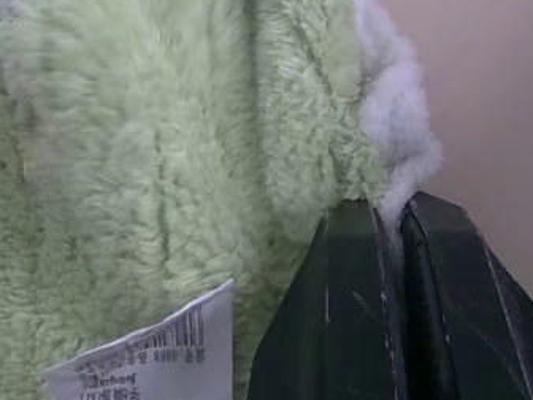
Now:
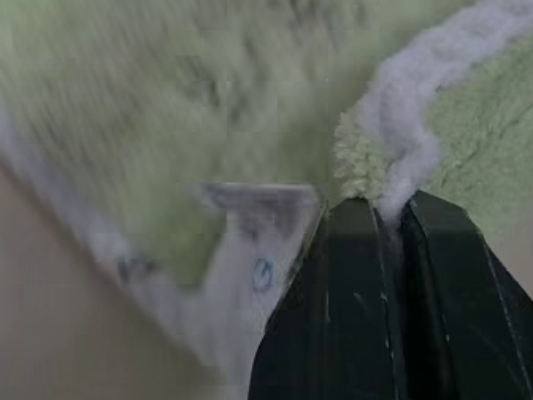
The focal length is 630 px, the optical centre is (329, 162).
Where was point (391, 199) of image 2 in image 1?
moved
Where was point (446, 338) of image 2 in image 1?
on the gripper
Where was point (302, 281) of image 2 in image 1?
on the gripper
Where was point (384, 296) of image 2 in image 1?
on the gripper
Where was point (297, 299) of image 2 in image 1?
on the gripper
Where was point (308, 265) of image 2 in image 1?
on the gripper
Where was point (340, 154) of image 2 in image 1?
moved
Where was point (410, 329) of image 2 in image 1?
on the gripper
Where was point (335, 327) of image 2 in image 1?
on the gripper
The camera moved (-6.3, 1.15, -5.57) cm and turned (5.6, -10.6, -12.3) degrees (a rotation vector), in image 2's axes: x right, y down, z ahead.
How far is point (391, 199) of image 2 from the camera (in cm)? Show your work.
In image 1: it moved, so can't triangulate
Depth ≈ 8.8 cm
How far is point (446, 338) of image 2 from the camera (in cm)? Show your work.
In image 1: it moves with the camera, so can't triangulate
Depth ≈ 6.4 cm
